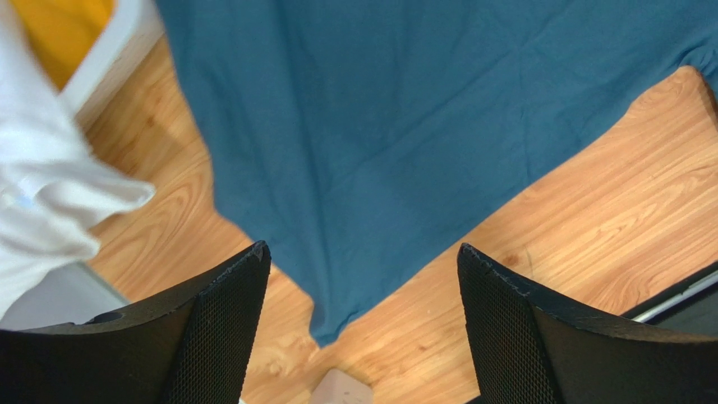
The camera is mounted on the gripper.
Q1. Distance of point (641, 295) from camera < 60 cm?
A1. Yep

Q2. Depth of the shirt located at (379, 109) from the viewer?
A2. 31 cm

Q3. I want to know how far the orange garment located at (67, 26) is from the camera.
A3. 29 cm

Q4. Okay, point (569, 73) versus point (244, 345): which one's closer to the camera?
A4. Point (244, 345)

Q5. How long would a straight line from the orange garment located at (67, 26) to the shirt located at (379, 109) be?
A5. 26 cm

